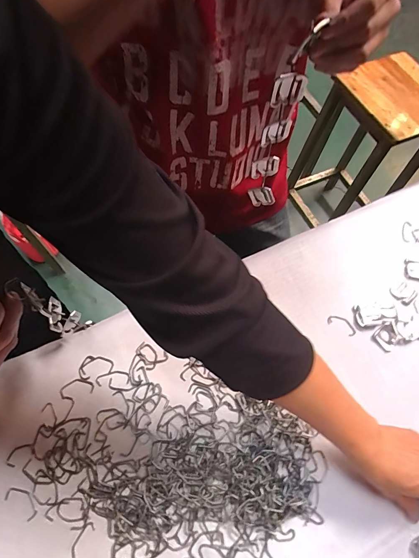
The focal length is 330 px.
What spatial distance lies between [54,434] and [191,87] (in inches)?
16.89

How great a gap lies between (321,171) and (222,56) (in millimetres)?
1138

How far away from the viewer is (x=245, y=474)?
1.194ft

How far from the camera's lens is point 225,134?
41.4 cm

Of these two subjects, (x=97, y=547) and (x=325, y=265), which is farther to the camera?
(x=325, y=265)

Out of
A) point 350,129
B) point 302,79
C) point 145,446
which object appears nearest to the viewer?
point 302,79

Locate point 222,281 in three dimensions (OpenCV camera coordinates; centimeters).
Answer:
(0.9, 0.2, 22.1)

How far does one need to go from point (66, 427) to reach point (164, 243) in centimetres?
31.1

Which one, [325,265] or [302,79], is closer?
[302,79]

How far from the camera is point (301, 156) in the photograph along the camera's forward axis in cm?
131.0

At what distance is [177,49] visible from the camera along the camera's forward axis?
33.8 cm

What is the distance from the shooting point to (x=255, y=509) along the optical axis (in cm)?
34.5

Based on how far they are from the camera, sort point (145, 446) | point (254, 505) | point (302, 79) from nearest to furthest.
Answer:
point (302, 79) < point (254, 505) < point (145, 446)

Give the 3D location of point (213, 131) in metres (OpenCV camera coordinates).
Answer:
(0.006, -0.180, 0.405)

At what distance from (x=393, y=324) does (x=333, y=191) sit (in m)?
1.216

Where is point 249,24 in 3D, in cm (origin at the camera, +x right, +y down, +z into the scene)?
(4.1, -25.8, 34.1)

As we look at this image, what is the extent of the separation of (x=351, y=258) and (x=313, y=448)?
27.4 centimetres

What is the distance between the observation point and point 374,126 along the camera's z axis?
0.896 m

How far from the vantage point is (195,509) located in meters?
0.355

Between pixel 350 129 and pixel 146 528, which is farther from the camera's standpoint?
pixel 350 129

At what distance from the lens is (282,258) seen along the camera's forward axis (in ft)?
1.646

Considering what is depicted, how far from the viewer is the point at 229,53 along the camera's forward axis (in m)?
0.343

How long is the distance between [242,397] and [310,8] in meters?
0.421
